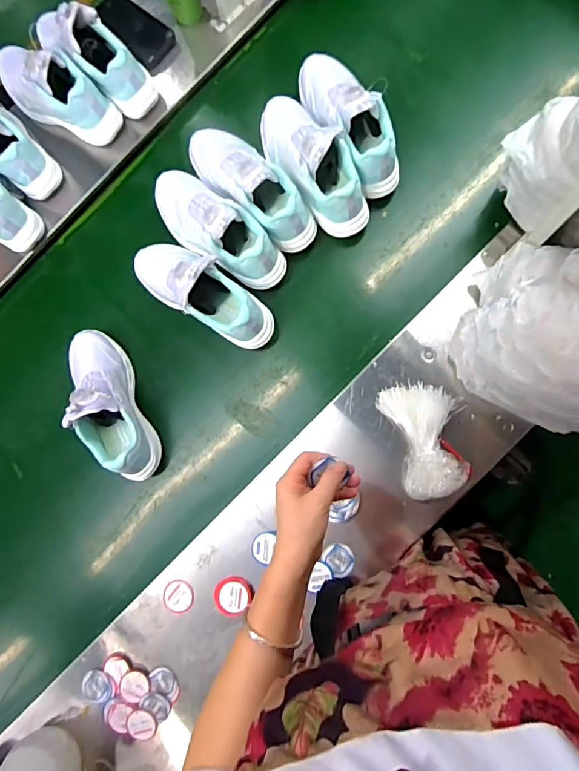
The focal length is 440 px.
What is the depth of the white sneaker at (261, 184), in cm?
70.8
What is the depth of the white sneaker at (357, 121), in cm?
70.5
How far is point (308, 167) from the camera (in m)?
0.663
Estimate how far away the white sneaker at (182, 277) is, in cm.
69.1
